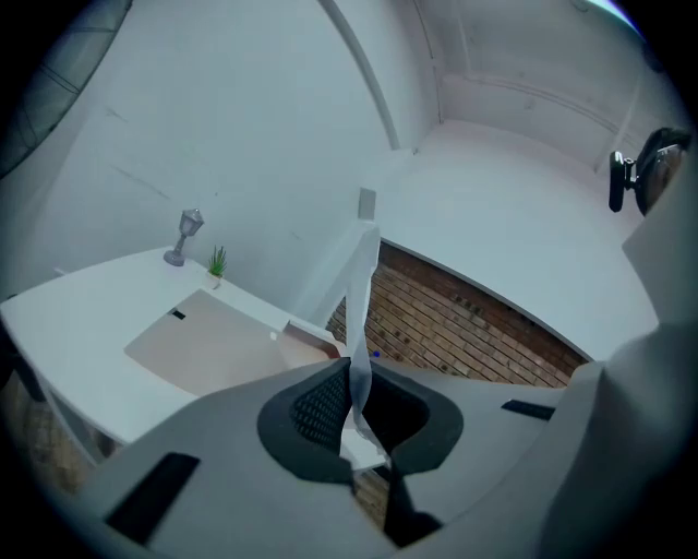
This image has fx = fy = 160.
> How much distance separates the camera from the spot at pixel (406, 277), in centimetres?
110.1 cm or so.
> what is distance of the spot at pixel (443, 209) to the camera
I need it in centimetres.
Approximately 96.3 cm.
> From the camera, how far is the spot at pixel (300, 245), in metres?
Depth: 0.949 m.
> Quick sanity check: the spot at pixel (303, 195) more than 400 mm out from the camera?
Yes.
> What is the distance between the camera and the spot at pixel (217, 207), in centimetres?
It's about 53.7 cm away.
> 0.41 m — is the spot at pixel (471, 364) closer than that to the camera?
No.
